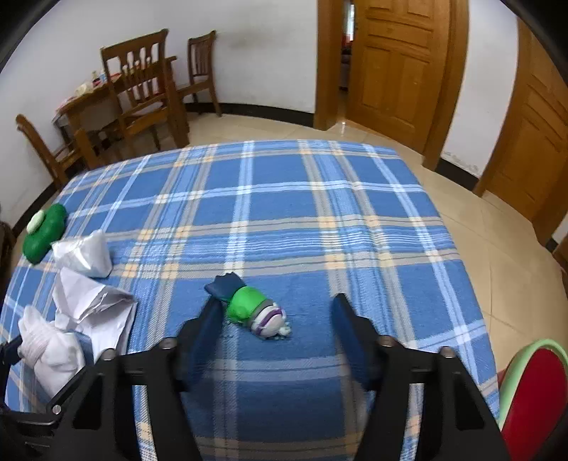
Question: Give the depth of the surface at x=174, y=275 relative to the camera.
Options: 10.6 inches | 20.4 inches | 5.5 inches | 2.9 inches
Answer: 5.5 inches

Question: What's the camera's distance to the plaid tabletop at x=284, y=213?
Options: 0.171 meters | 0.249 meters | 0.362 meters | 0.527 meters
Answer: 0.171 meters

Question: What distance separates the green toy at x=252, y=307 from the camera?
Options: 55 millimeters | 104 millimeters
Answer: 104 millimeters

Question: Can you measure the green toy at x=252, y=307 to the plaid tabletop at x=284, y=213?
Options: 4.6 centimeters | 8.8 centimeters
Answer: 8.8 centimeters

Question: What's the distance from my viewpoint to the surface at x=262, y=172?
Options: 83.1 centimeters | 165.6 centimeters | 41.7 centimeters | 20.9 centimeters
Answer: 20.9 centimeters

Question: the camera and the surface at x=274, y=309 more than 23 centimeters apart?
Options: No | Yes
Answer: No

